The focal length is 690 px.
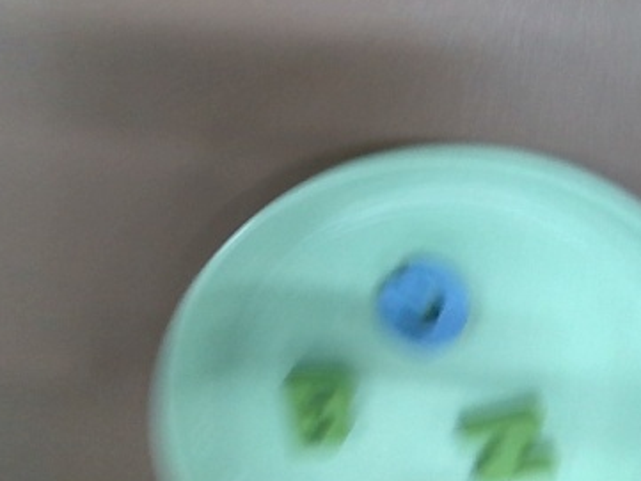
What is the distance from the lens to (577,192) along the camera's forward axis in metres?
0.217

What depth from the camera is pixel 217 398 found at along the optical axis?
0.840 feet

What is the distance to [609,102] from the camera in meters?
0.223

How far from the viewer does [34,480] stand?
29.3 centimetres

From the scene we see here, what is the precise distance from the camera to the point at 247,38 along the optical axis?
234mm

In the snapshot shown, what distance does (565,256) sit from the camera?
0.767 ft

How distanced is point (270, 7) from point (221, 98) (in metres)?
0.035

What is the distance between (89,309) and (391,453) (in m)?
0.129

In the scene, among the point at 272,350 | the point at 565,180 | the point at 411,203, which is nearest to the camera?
the point at 565,180

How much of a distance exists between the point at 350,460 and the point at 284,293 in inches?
2.84

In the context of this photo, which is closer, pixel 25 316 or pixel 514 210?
pixel 514 210

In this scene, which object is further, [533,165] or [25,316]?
[25,316]

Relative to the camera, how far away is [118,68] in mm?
243

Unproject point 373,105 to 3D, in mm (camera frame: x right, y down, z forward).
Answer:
(18, -46, 234)

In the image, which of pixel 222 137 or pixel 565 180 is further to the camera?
pixel 222 137

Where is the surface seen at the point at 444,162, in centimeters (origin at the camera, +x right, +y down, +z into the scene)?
(4.0, -2.5, 22.1)

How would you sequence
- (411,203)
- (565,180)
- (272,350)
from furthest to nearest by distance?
(272,350), (411,203), (565,180)

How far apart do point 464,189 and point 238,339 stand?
0.319 ft

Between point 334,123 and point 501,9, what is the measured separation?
0.066 m

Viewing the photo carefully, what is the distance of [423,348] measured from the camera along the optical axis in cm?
25.0

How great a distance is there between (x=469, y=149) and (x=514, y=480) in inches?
4.99

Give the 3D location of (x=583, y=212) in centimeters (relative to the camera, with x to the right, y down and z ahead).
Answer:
(8.7, -0.9, 22.3)

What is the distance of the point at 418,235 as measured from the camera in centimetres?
24.0
